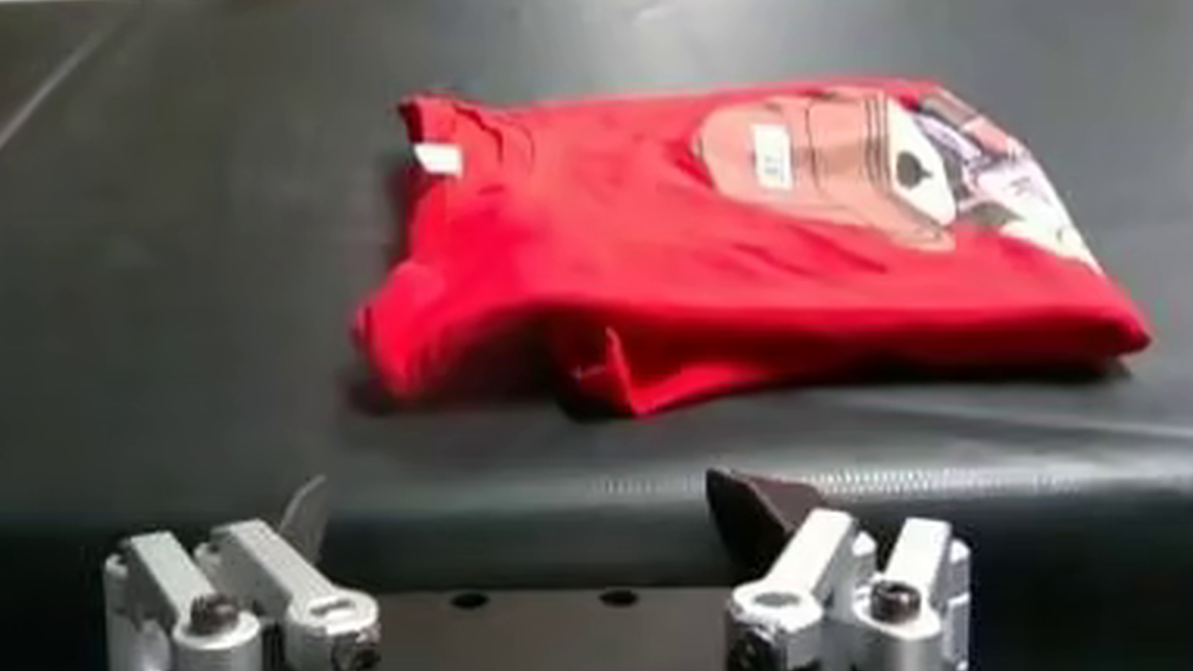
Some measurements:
Prompt: How long is the red shirt in reality?
Response: 0.257 m

Prompt: please estimate depth for the red shirt
Response: 0.378 m

